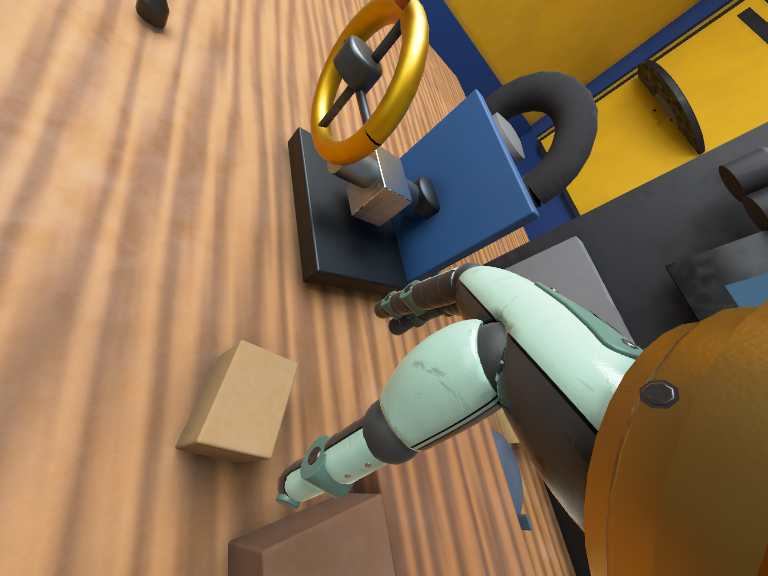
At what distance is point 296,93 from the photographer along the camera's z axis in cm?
49.6

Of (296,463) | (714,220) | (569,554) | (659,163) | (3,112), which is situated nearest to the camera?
(296,463)

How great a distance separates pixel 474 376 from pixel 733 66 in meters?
3.951

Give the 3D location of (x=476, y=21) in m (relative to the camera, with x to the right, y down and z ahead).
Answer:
(0.738, -2.125, 2.418)

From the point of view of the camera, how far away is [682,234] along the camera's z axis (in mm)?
466

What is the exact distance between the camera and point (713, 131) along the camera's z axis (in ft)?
7.848

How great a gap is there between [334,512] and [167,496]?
112mm

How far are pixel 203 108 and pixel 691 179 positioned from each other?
2.273 ft

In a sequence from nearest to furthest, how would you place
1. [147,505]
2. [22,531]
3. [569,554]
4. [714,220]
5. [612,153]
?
[22,531] < [147,505] < [714,220] < [569,554] < [612,153]

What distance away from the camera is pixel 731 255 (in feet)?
1.282

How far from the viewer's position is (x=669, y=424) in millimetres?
36

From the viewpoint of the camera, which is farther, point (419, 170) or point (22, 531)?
point (419, 170)

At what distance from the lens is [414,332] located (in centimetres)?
45.8

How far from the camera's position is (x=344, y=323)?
36.7cm

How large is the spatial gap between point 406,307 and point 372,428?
78 millimetres

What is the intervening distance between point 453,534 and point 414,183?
40.1 centimetres

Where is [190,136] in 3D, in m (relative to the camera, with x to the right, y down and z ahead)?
(-0.205, -0.161, 0.322)

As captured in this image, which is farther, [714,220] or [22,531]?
[714,220]

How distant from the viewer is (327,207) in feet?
1.240

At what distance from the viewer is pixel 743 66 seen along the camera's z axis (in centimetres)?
232.6

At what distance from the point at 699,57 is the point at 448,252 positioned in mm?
3789

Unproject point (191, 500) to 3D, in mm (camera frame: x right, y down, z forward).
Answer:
(-131, 144, 206)

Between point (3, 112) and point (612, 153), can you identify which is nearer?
point (3, 112)
